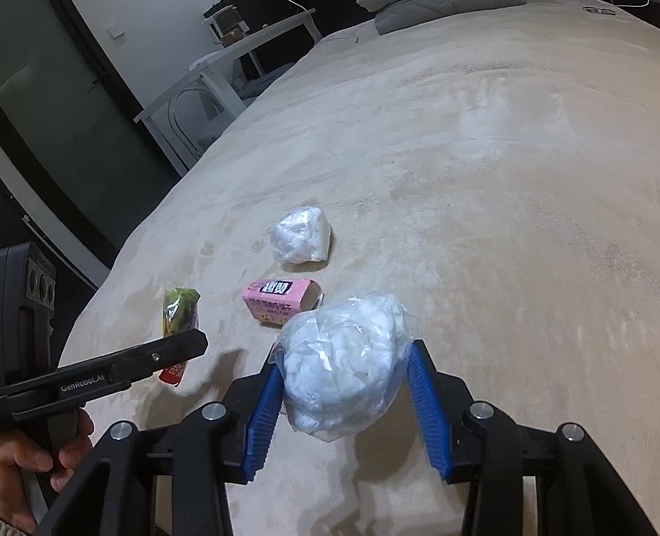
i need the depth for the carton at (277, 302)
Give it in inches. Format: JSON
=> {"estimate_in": 9.5}
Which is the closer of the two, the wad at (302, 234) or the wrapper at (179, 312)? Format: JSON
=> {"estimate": "wrapper"}
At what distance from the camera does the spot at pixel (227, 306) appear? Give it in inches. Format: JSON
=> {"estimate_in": 12.4}
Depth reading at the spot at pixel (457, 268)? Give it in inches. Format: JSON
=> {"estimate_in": 8.1}
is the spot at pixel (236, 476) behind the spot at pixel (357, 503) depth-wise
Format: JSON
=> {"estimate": false}
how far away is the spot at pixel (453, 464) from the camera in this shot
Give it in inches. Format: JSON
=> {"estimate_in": 2.4}
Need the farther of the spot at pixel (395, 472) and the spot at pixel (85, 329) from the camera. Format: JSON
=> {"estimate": "spot at pixel (85, 329)"}
